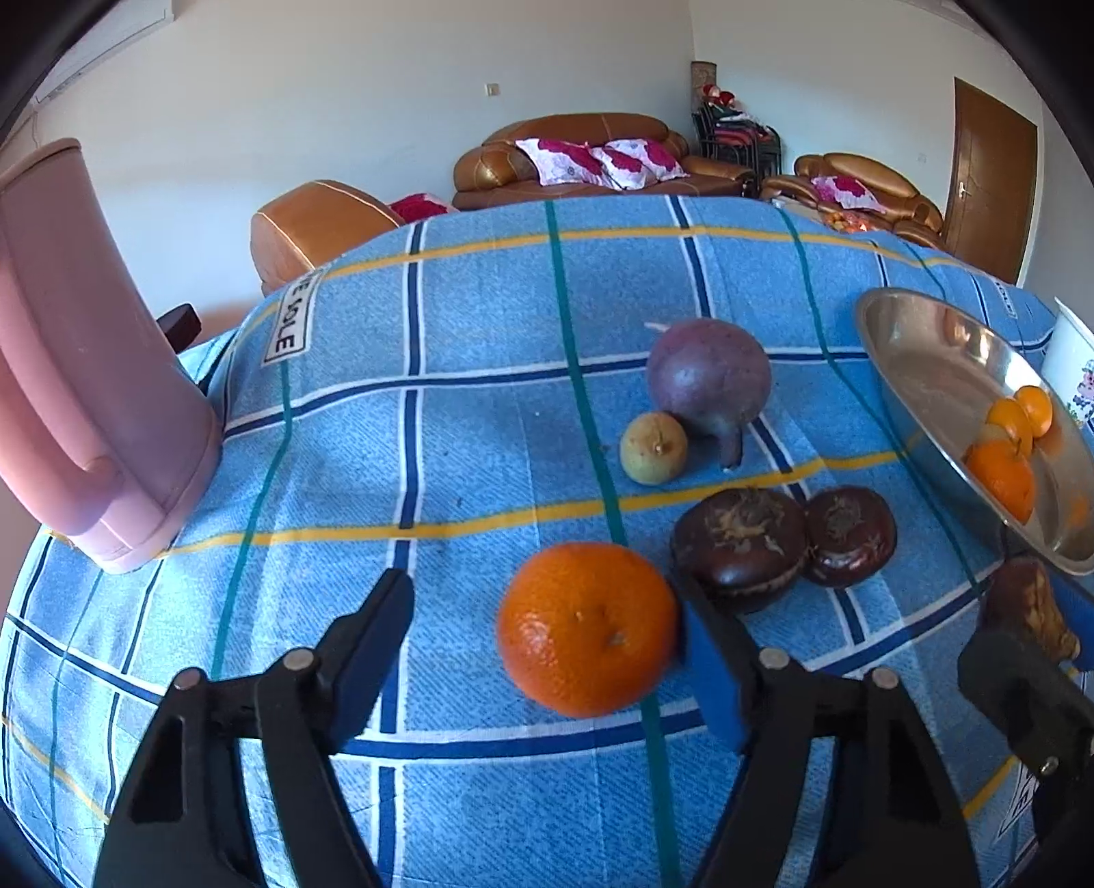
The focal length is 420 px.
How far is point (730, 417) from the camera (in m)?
0.144
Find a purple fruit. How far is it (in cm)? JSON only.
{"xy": [708, 376], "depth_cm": 14.1}
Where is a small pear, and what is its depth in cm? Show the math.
Position in the image: (653, 447)
Edges: (654, 412), (654, 485)
Apparent size = 485 - 412 = 73 px
Physical size ≈ 2.7 cm
Distance = focal length · physical size / apparent size = 420 · 2.7 / 73 = 15.5 cm
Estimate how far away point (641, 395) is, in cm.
18.8
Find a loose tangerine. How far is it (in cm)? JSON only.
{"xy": [587, 628], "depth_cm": 8.8}
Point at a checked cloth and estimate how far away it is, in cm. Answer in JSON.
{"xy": [444, 444], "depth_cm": 17.3}
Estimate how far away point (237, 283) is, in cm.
157.5
